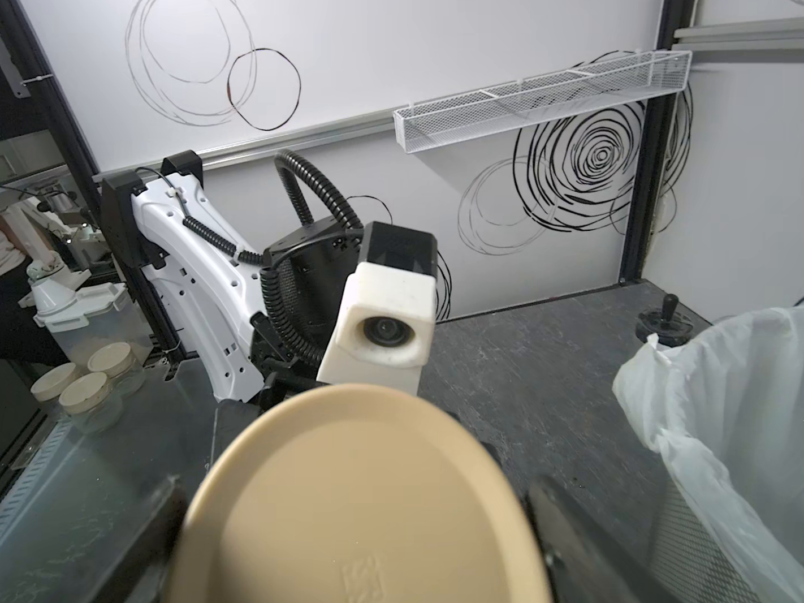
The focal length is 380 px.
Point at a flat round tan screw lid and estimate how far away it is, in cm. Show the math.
Position in the image: (353, 505)
Endpoints: (191, 502), (519, 502)
Span in pixels = 519 - 191 = 328 px
Actual span ≈ 6.9 cm
Distance = focal length · actual span / span in pixels = 380 · 6.9 / 328 = 8.0 cm
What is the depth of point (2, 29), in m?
0.565
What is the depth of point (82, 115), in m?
0.635
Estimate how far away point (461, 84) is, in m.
0.653
